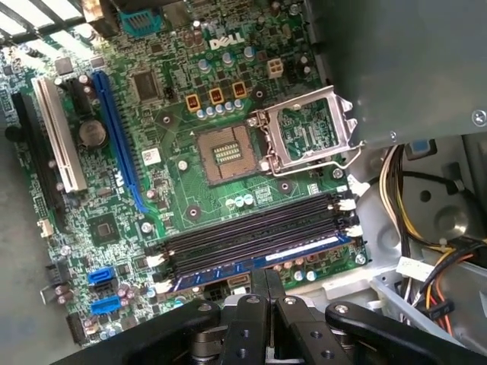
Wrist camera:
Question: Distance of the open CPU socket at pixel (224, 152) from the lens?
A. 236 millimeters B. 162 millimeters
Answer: A

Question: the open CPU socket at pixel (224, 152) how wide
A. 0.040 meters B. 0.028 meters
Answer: A

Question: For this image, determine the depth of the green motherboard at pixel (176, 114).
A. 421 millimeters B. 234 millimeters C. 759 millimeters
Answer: B

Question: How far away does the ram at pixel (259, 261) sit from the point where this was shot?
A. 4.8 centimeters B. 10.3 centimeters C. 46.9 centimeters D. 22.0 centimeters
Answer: D

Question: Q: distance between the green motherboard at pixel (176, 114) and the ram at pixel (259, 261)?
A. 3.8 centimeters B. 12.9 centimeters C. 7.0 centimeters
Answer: B

